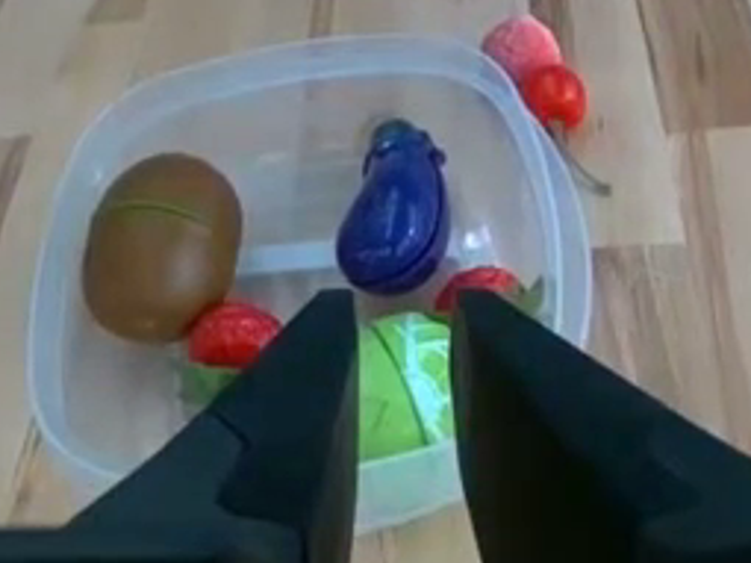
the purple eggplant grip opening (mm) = 31
